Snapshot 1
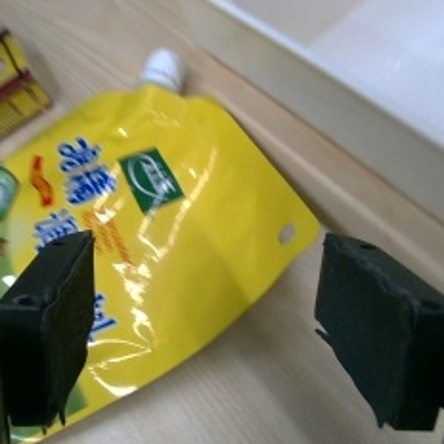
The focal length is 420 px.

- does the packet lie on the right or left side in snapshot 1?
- left
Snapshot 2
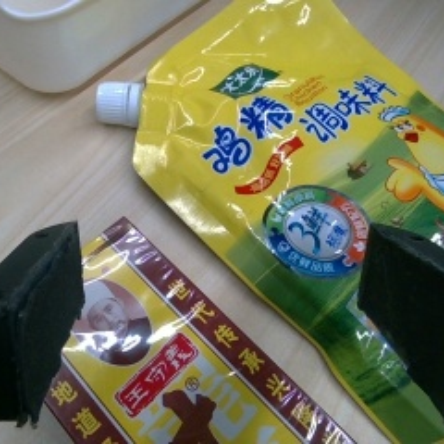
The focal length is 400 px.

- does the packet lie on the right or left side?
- right
